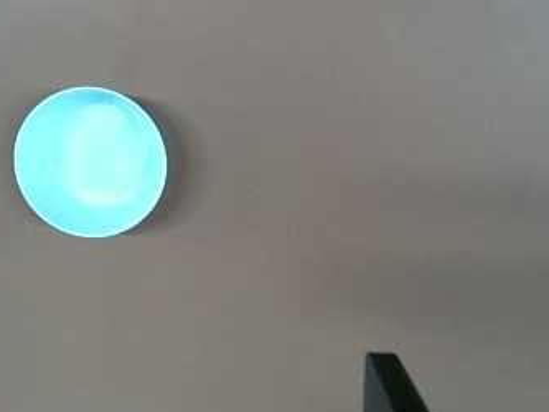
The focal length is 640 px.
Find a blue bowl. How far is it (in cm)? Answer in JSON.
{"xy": [91, 149], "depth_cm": 53.1}
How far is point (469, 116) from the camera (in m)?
0.520
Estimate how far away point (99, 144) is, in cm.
53.0
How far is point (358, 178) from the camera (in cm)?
53.2
